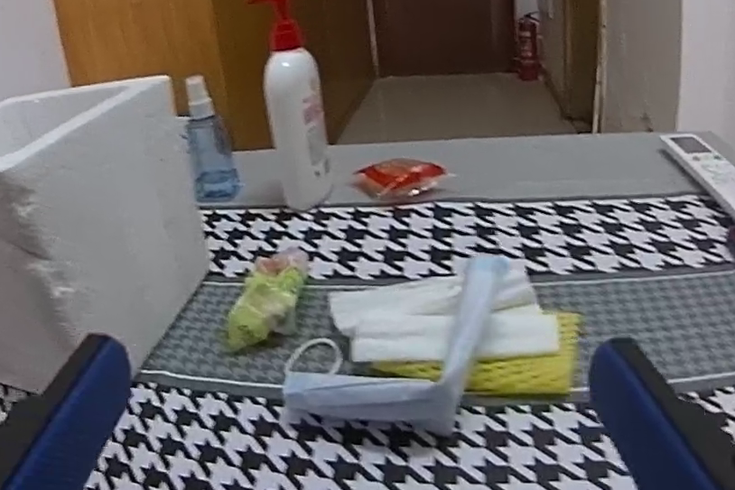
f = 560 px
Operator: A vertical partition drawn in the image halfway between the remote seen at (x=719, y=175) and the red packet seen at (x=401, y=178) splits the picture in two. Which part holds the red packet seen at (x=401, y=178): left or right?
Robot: Left.
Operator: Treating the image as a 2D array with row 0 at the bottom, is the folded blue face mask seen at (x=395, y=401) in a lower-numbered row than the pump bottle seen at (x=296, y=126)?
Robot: Yes.
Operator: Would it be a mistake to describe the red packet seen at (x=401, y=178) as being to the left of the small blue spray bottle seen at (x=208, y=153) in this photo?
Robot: Yes.
